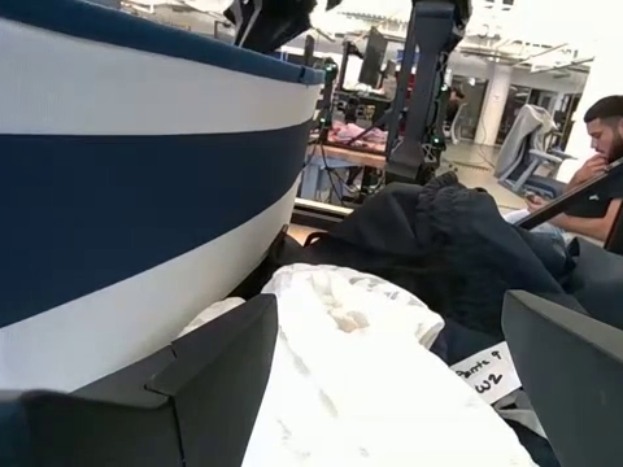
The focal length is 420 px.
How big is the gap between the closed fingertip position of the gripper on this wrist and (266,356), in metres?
0.03

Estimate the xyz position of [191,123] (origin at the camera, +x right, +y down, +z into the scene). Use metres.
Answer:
(-0.052, -0.048, 0.191)

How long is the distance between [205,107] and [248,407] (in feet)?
0.48

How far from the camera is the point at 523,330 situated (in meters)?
0.09

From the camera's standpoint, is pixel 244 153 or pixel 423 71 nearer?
pixel 244 153

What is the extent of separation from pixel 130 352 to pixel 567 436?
19.2 centimetres

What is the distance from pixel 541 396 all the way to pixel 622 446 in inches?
0.88

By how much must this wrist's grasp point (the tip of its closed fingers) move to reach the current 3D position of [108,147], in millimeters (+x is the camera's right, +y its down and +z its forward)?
(-91, -50, 47)

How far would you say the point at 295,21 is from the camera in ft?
1.31

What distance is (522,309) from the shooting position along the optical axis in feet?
0.29

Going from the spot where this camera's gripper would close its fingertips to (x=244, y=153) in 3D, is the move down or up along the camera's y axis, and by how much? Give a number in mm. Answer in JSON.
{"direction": "up", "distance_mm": 65}

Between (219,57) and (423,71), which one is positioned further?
(423,71)

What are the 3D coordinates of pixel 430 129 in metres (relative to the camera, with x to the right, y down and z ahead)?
(0.201, -0.175, 0.692)

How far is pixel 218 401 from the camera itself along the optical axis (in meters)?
0.07

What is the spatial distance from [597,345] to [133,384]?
0.07 m

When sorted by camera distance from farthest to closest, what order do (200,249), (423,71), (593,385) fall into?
(423,71)
(200,249)
(593,385)

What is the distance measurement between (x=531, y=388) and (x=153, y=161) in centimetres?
15.7

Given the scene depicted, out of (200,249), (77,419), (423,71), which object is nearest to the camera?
(77,419)

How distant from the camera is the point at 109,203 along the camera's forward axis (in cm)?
16.4

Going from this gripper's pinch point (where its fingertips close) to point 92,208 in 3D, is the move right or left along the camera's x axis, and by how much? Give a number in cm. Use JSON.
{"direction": "left", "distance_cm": 9.8}

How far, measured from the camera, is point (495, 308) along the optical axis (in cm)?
31.6

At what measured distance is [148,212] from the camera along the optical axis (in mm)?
186

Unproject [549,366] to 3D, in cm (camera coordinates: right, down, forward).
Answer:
(4.8, 2.7, 7.9)

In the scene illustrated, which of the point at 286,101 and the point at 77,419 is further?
the point at 286,101

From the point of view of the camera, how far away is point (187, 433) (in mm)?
65

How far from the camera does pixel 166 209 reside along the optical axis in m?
0.20

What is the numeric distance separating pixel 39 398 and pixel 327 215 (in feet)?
2.57
